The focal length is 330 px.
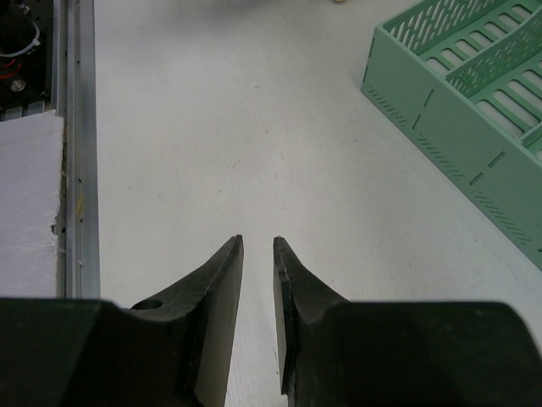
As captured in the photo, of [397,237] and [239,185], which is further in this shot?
[239,185]

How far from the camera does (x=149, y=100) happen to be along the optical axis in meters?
0.41

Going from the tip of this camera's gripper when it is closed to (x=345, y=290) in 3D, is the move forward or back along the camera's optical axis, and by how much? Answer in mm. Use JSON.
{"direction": "forward", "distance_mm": 157}

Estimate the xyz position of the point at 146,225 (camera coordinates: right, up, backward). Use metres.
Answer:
(-0.131, -0.017, -0.348)

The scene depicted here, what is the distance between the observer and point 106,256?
1.107ft

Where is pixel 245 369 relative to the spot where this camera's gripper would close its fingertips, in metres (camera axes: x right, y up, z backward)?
(-0.016, -0.123, -0.138)

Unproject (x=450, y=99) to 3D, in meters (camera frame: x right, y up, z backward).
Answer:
(0.154, 0.093, -0.281)

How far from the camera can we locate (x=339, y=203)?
1.114 feet

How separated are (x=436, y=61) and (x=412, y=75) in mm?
126

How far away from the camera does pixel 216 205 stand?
0.35m

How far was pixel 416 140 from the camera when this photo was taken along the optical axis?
1.156ft

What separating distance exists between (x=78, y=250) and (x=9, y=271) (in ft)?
0.21

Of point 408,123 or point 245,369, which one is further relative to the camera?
point 408,123

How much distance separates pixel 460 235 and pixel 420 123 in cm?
11.7

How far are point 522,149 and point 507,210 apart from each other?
2.68 inches

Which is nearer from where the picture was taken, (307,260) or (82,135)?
(307,260)

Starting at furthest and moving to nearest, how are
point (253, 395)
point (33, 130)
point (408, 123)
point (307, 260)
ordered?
point (33, 130) > point (408, 123) > point (307, 260) > point (253, 395)

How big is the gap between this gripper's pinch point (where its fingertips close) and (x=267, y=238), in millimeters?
182

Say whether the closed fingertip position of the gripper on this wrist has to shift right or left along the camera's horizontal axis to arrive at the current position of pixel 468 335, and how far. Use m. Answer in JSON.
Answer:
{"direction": "right", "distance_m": 0.026}

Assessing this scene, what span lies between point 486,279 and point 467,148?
120 mm

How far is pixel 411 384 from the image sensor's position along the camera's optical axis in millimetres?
29

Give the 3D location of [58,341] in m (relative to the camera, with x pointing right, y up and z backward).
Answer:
(-0.020, -0.013, -0.031)

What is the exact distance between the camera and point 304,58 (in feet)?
1.37

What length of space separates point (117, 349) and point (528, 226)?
346 mm

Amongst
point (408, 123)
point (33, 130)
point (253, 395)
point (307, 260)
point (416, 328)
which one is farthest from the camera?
point (33, 130)

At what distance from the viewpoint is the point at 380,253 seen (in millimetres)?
317

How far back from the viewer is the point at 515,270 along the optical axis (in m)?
0.30
